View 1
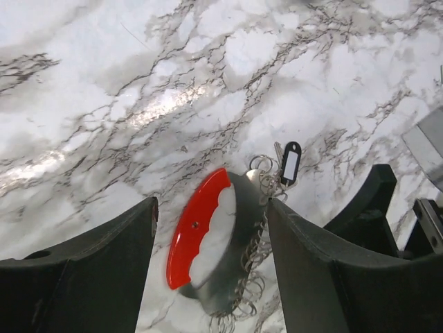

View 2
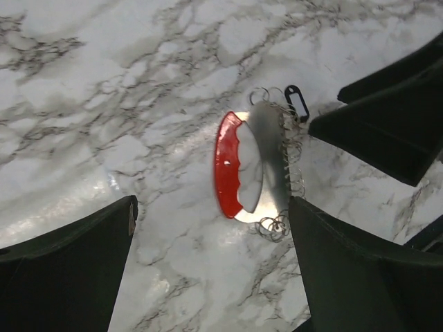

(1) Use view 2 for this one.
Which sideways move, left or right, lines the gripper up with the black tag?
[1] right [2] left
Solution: [1]
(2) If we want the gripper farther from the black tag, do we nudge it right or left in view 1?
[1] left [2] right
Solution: [1]
